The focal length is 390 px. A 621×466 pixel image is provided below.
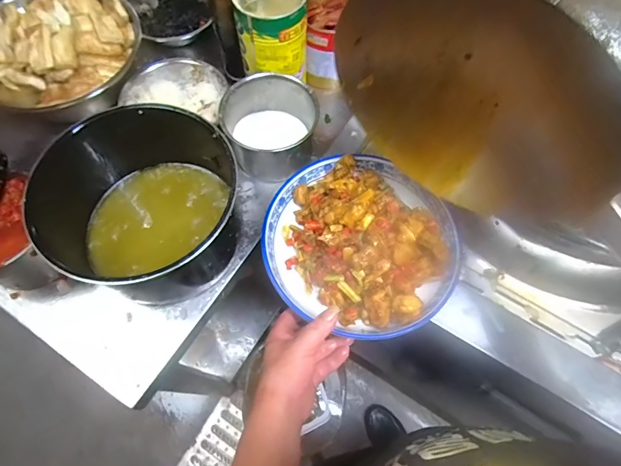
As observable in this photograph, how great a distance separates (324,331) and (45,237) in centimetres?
31.8

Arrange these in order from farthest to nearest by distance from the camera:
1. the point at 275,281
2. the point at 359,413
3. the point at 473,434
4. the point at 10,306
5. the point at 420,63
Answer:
the point at 359,413 > the point at 10,306 > the point at 275,281 > the point at 420,63 > the point at 473,434

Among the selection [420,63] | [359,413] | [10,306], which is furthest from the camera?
[359,413]

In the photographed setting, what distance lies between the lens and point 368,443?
1190 mm

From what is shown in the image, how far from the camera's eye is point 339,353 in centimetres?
48.2

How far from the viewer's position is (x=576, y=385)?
479mm

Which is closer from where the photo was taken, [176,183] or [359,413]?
[176,183]

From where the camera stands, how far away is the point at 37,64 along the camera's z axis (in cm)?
56.0

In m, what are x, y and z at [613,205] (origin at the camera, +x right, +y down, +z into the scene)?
(0.230, -0.021, 0.293)

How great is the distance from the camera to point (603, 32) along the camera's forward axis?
63.6 centimetres

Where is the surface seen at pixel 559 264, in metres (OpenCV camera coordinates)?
(0.337, 0.043, 0.525)

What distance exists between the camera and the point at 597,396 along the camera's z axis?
473mm

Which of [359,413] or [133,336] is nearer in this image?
[133,336]

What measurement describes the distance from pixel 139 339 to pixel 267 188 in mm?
278

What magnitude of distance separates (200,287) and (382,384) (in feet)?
2.87

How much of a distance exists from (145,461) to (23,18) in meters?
1.12

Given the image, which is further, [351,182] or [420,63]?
[351,182]

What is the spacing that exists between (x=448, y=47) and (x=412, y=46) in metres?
0.03

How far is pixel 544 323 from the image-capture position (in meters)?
0.56

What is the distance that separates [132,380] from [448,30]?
1.733ft

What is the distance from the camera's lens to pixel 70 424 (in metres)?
1.11

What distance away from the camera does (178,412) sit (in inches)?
45.79

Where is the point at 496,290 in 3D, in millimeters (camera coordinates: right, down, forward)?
(277, 85, 578)
